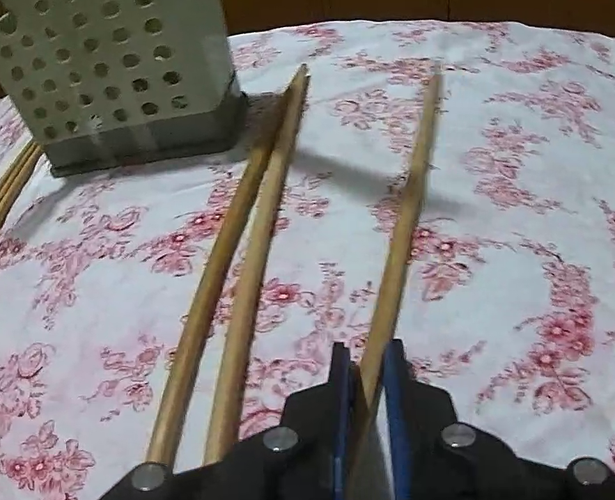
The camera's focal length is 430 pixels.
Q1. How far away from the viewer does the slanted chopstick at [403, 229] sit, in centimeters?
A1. The camera is 16.2 cm from the slanted chopstick at [403, 229].

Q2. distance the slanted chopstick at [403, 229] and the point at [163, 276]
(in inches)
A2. It's about 3.9 in.

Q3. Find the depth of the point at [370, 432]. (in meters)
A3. Depth: 0.117 m.

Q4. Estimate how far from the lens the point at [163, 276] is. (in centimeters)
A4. 16.9 cm, roughly.

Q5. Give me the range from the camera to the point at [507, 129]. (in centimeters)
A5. The point at [507, 129] sits about 19.8 cm away.

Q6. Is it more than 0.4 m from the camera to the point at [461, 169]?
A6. nope

